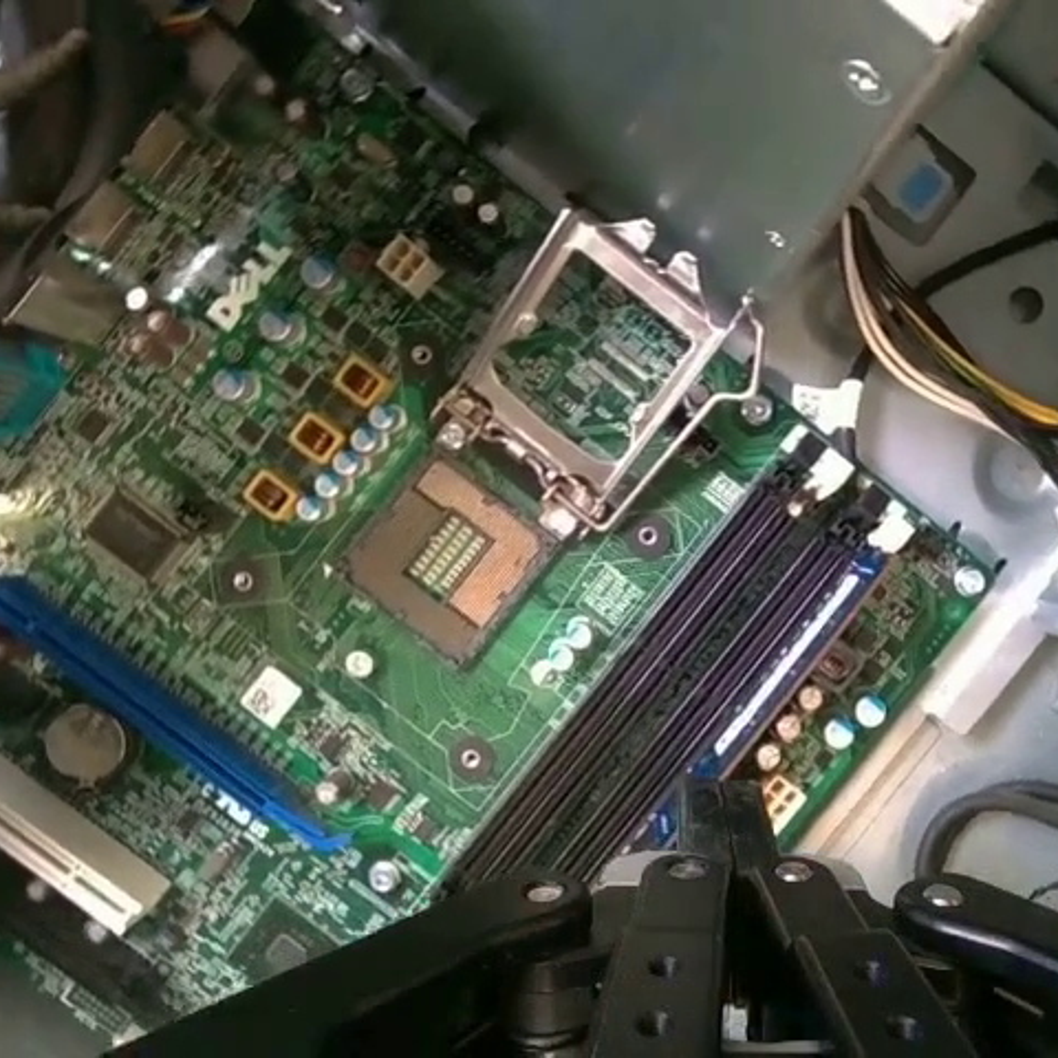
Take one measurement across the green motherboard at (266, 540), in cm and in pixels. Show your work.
Actual size ≈ 19.5 cm
Endpoints: (64, 799), (532, 202)
Apparent size = √((532 - 64)² + (799 - 202)²) = 759 px
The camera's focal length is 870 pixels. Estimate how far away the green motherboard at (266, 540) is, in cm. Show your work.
Distance from the camera = focal length × actual size / apparent size = 870 × 19.5 / 759 = 22.4 cm
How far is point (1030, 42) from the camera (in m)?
0.219
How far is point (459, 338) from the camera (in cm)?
22.4
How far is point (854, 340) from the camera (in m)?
0.236
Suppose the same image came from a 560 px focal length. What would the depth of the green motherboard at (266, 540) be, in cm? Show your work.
Distance from the camera = focal length × actual size / apparent size = 560 × 19.5 / 759 = 14.4 cm
